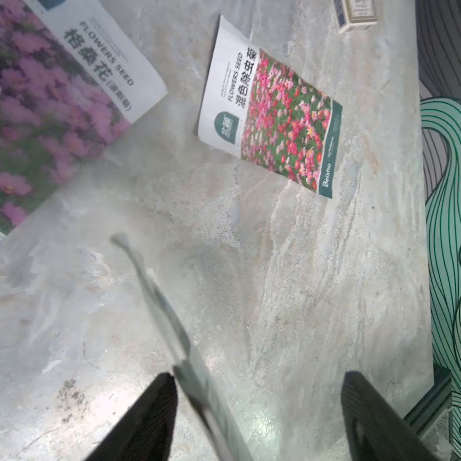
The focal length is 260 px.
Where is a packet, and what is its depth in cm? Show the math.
Position in the image: (269, 119)
Edges: (251, 161), (292, 70)
Apparent size = √((292 - 251)² + (161 - 70)²) = 100 px
Real size ≈ 10.6 cm
Depth = focal length · real size / apparent size = 260 · 10.6 / 100 = 27.6 cm
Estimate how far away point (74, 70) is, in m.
0.17
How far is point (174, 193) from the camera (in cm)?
21.4
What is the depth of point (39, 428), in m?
0.17
